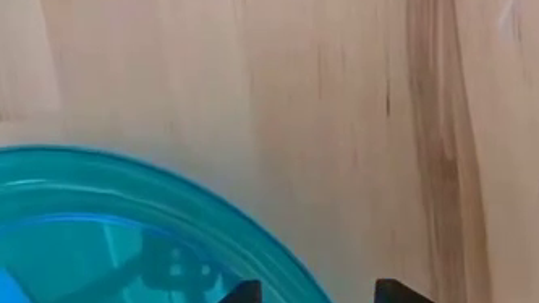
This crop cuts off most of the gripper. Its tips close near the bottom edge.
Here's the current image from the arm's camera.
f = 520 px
Query: Could you estimate how far the blue plate at <28, 268> is from the fingertips of the gripper, in millimeters?
Result: 82 millimetres
